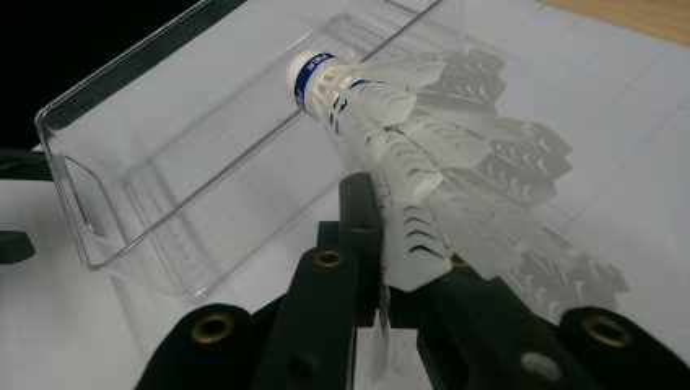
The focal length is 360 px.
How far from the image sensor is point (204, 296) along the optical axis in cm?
22.7

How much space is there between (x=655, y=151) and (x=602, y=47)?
9.2 centimetres

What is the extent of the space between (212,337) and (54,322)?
0.898 ft

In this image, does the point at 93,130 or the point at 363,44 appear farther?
the point at 93,130

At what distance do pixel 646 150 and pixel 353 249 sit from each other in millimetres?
217

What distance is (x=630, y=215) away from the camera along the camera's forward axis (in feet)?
0.617

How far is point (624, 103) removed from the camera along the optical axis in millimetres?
223

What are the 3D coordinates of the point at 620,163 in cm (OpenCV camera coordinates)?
(16.0, -1.8, 20.4)

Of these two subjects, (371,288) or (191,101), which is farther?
(191,101)

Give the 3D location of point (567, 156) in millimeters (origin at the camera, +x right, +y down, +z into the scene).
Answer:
(135, -23, 213)

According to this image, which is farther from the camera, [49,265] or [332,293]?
[49,265]

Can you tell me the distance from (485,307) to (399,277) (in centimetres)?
1.9

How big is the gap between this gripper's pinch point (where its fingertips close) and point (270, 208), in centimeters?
14.8

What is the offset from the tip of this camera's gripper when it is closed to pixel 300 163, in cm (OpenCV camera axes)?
(-4.1, -3.0, 14.9)

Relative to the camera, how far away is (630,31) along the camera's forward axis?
25.0 cm

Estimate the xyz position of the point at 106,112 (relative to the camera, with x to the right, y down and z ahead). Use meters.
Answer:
(-0.244, -0.084, 0.360)

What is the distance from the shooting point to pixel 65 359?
23.0 cm

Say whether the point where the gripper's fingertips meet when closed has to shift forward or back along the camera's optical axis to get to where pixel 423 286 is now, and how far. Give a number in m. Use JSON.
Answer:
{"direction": "back", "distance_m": 0.041}

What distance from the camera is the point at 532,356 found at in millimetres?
49

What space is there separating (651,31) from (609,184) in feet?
0.435

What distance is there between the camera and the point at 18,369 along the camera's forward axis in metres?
0.236

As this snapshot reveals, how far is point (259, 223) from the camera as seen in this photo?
244 mm

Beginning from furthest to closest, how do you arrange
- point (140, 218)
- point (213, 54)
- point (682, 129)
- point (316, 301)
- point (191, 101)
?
point (213, 54)
point (191, 101)
point (140, 218)
point (682, 129)
point (316, 301)

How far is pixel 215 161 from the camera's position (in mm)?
285

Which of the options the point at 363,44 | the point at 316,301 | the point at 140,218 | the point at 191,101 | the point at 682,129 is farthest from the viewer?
the point at 191,101

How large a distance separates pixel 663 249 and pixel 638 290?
0.026 meters

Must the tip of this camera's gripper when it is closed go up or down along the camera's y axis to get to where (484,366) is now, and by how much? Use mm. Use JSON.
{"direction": "down", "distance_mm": 18}
